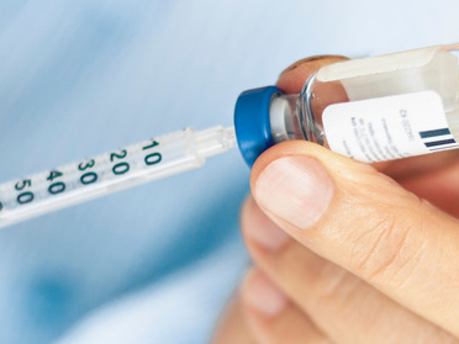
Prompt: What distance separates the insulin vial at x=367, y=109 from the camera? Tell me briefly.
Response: 15.3 centimeters, roughly.

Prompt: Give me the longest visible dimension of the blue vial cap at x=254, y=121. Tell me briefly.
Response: 1.5 centimeters, roughly.

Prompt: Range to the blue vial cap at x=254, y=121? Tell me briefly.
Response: Depth: 16.5 centimeters.

